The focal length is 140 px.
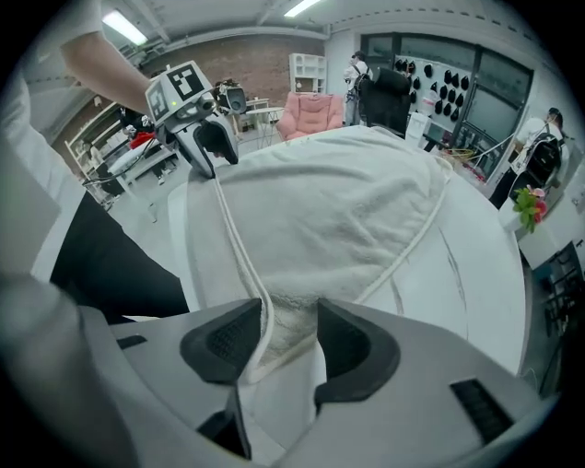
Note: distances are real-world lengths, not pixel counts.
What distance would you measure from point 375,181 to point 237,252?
24.6cm

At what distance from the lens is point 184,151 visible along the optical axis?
0.181 m

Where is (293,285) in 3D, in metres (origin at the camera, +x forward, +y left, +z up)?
(0.120, -0.001, -0.046)

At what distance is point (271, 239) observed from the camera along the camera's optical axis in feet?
0.487

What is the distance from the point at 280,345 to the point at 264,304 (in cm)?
3.6

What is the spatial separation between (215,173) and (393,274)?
1.042ft

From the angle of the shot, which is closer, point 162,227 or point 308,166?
point 308,166

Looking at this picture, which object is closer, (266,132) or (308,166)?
(308,166)

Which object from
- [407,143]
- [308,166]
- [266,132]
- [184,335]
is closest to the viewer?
[184,335]

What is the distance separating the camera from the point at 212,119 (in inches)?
7.25

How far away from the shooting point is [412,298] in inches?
4.29

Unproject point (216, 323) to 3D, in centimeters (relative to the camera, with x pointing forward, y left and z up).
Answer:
(6.6, 4.3, -5.1)

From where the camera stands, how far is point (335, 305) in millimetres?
91

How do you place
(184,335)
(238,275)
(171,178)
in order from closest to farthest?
(184,335)
(238,275)
(171,178)

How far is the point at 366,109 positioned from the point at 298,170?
1.088m

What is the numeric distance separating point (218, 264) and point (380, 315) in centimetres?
14.8

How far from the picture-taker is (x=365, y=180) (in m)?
0.215

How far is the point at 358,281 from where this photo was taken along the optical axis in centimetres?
11.9

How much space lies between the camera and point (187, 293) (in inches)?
4.73

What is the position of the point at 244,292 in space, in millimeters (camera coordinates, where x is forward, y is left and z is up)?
(119, 44, -54)

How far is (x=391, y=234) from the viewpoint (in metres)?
0.150

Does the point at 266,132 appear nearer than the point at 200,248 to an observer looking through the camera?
No

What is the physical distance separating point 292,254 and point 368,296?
0.083 meters
